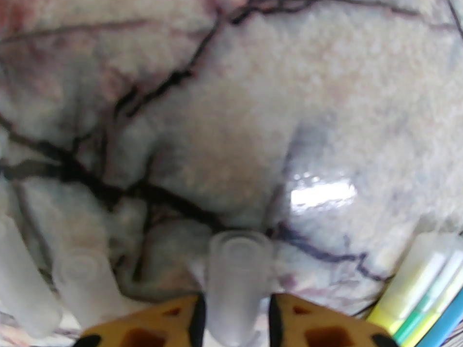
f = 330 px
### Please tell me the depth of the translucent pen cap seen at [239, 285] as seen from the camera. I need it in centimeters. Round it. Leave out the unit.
8

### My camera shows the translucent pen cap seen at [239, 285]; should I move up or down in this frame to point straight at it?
up

